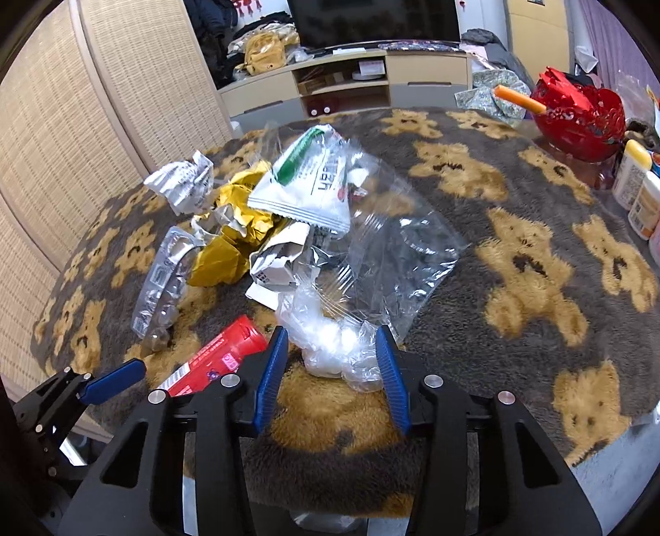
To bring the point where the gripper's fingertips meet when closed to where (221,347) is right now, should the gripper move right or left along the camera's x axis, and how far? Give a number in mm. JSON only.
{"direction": "left", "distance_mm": 67}

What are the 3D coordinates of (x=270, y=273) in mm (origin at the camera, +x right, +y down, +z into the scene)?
(-39, 2, 168)

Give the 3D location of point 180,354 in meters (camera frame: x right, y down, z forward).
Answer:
(-0.120, 0.067, 0.171)

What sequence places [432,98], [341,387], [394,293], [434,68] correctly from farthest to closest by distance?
[432,98]
[434,68]
[394,293]
[341,387]

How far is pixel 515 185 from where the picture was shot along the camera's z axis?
207 mm

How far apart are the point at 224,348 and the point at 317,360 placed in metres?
0.058

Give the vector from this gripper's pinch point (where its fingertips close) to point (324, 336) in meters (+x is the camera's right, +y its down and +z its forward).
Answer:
(-0.004, -0.001, 0.005)

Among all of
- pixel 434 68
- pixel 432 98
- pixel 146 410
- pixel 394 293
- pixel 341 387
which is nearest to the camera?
pixel 146 410

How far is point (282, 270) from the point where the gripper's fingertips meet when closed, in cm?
6.1

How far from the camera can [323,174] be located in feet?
0.580

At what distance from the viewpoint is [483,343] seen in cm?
12.9

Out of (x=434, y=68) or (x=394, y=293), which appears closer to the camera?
(x=394, y=293)

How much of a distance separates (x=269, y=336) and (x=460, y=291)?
13.3cm

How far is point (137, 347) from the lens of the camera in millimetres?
183

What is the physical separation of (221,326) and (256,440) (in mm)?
91

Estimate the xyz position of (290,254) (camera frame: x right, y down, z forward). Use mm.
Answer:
(-25, -11, 162)

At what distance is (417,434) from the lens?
0.204ft

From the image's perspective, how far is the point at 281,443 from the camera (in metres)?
0.121

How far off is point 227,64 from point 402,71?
1112 mm

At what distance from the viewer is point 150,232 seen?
308mm

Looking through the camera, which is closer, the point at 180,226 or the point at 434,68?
the point at 180,226

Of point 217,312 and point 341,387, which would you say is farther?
point 217,312

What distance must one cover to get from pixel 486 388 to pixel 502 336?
0.036 metres

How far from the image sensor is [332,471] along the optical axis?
106 millimetres

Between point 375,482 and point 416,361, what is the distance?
7.7 centimetres

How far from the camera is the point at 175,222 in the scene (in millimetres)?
302

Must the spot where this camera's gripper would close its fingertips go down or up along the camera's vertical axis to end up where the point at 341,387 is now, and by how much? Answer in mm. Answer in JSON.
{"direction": "down", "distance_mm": 31}
